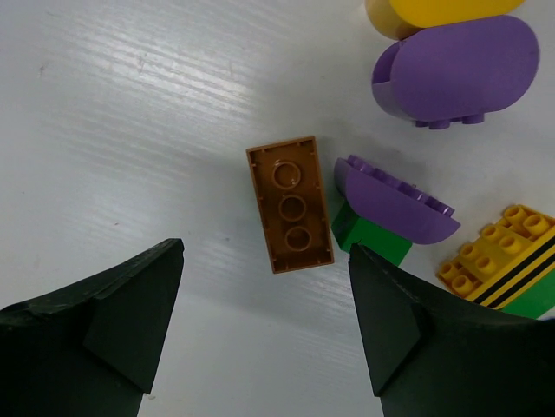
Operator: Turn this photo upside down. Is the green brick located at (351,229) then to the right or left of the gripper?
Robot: left
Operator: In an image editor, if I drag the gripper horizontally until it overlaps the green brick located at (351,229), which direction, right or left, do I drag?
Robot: right
